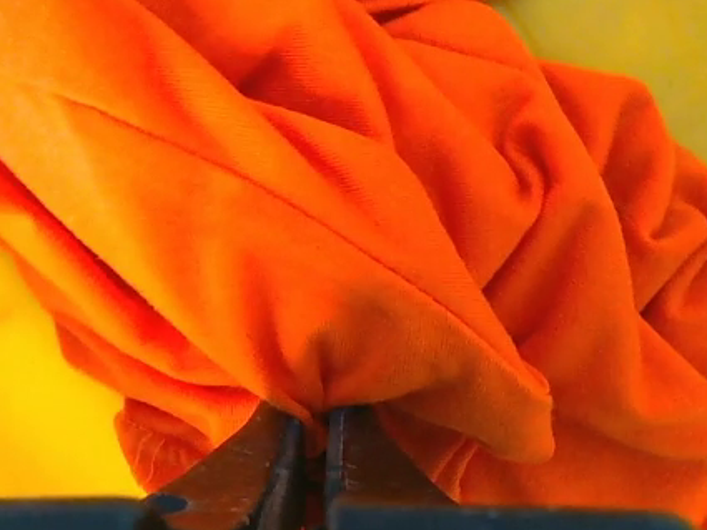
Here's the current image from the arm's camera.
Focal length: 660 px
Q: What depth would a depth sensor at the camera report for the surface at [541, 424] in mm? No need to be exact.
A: 119 millimeters.
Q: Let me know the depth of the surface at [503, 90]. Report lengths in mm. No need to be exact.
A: 130 millimeters.
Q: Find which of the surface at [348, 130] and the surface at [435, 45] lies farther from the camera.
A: The surface at [435, 45].
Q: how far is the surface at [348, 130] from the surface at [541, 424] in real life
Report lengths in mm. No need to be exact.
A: 63 millimeters.
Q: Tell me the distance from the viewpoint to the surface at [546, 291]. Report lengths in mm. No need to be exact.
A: 130 millimeters.
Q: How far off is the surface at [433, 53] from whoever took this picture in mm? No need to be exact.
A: 131 millimeters.
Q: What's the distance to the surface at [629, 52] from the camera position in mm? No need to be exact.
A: 139 millimeters.
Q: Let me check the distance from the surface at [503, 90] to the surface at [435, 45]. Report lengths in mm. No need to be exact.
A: 17 millimeters.
